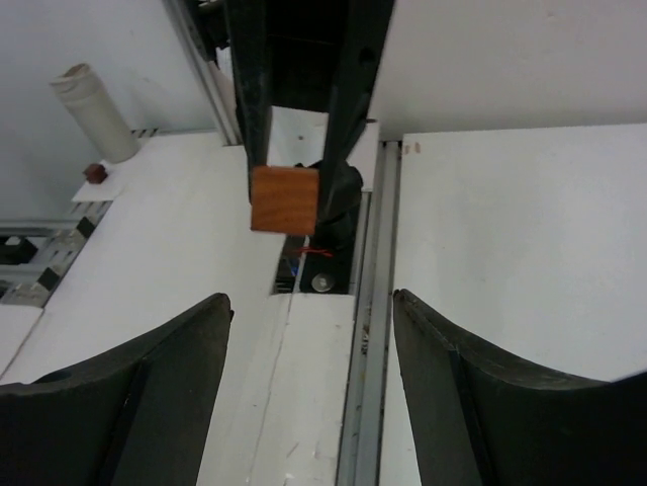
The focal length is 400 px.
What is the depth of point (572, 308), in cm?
47.4
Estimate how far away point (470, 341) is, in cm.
9.3
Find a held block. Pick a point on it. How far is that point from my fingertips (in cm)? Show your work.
Where the fingertips would meet: at (311, 297), depth ≈ 14.9 cm
Held block: at (284, 199), depth ≈ 18.8 cm
Ahead = object depth − fingertip depth = 18.8 − 14.9 = 3.9 cm
Right of the fingertips ≈ -1.4 cm
Down from the fingertips ≈ -4.1 cm
Distance = √(ahead² + right² + down²) = √(3.9² + (-1.4)² + (-4.1)²) = 5.8 cm
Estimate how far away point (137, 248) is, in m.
0.666
